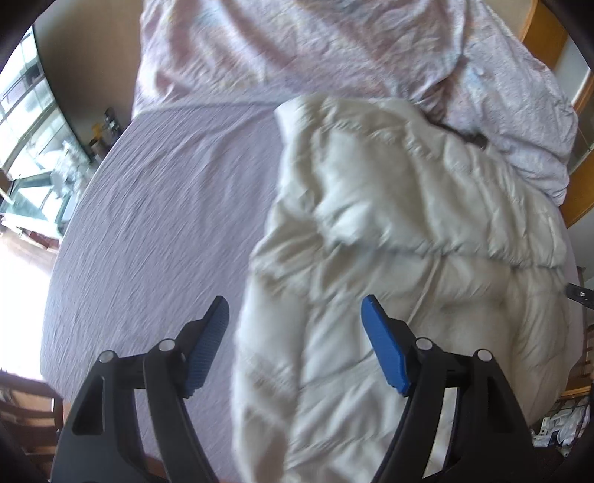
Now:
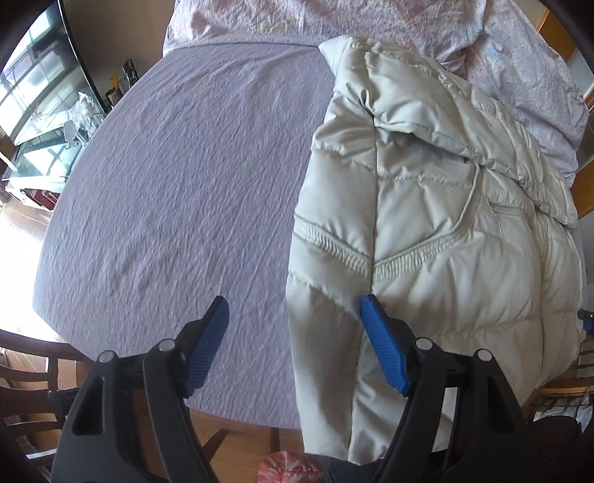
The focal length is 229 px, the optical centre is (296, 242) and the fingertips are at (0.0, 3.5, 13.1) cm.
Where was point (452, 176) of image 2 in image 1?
[399, 286]
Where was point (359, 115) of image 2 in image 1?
[301, 221]
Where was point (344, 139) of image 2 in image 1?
[282, 256]
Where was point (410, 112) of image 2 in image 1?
[354, 218]
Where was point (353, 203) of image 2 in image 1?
[280, 338]
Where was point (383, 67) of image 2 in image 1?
[332, 151]
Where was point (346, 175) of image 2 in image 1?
[277, 306]
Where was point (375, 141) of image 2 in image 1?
[315, 253]
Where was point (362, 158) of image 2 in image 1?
[299, 279]
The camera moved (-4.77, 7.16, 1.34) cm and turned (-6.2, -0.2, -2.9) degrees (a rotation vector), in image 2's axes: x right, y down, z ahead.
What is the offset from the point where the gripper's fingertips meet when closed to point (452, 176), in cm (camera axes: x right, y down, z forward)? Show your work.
Match in image 1: (399, 286)
Lens distortion: too large to triangulate
Depth by eye ~ 14.6 cm
Right of the camera ~ 12.5 cm
Down from the camera ~ -5.2 cm
From the fingertips = (right, down, depth) - fingertips = (12.5, -5.2, 14.6) - (0.0, 3.5, 13.1) = (12.5, -8.7, 1.5) cm
Between the fingers? no
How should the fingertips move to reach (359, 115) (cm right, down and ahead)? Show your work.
Match in image 1: (301, 221)
Lens distortion: too large to triangulate
Depth by eye ~ 16.7 cm
Right of the camera ~ 5.3 cm
Down from the camera ~ -10.7 cm
From the fingertips = (right, down, depth) - fingertips = (5.3, -10.7, 16.7) - (0.0, 3.5, 13.1) = (5.3, -14.2, 3.6) cm
Between the fingers? no
